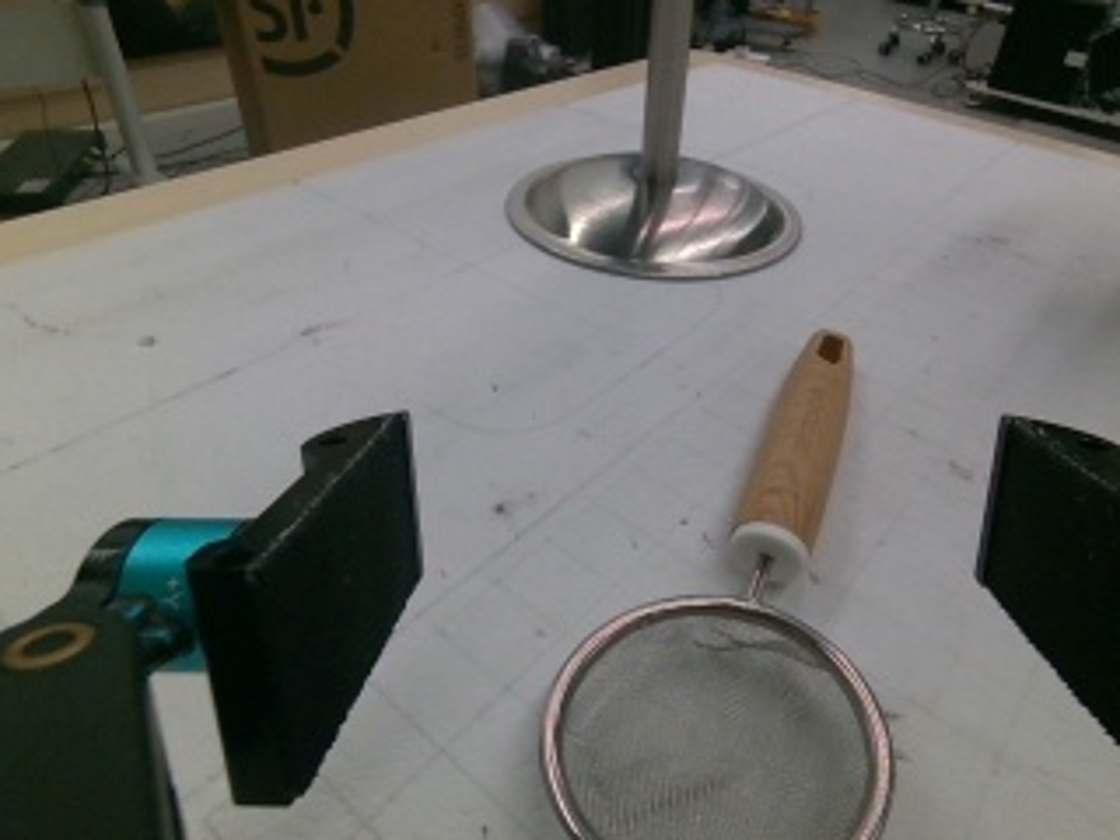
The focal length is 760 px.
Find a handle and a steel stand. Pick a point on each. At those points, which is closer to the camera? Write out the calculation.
Handle: at (796, 449), depth ≈ 21.9 cm
Steel stand: at (656, 215), depth ≈ 36.9 cm
Comparison: 21.9 < 36.9
Closer to the camera: handle
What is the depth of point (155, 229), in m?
0.338
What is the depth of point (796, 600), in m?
0.201
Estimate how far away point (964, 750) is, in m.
0.171
